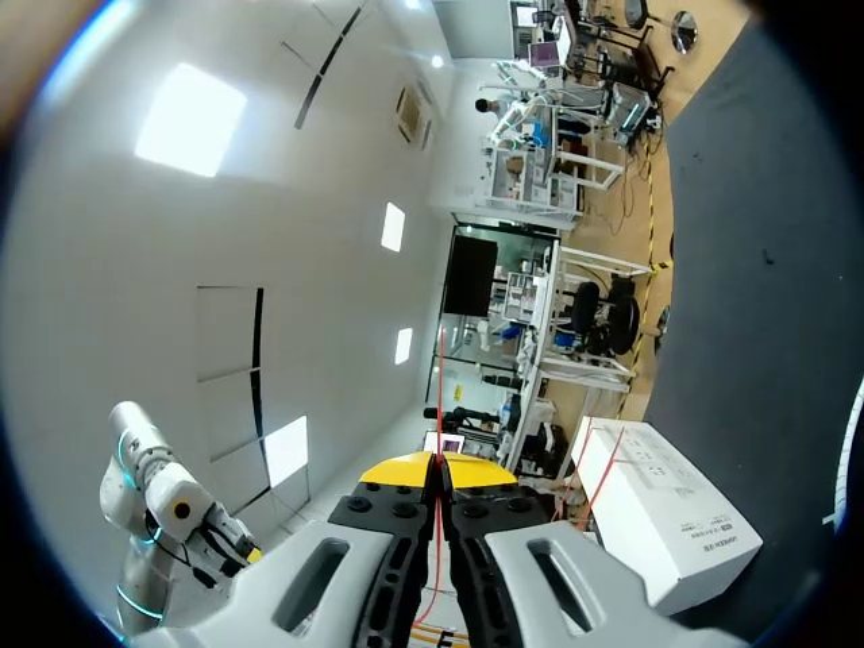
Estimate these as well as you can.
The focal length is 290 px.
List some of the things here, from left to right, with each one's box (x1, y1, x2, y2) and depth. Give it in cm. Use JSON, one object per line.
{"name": "black monitor", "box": [443, 236, 497, 317], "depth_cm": 215.2}
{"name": "white workbench", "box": [504, 242, 651, 473], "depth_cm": 180.1}
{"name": "black office chair", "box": [570, 278, 640, 356], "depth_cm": 214.5}

